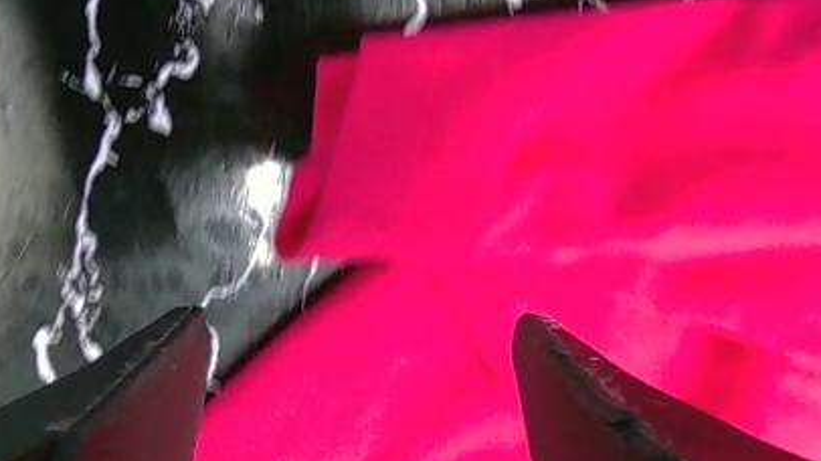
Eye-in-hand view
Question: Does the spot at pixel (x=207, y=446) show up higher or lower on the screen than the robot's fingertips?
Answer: lower

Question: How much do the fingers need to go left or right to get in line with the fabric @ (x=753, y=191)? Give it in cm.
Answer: right: 8.0 centimetres

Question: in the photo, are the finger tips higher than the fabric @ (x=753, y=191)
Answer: no

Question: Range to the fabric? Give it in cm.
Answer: 16.0 centimetres

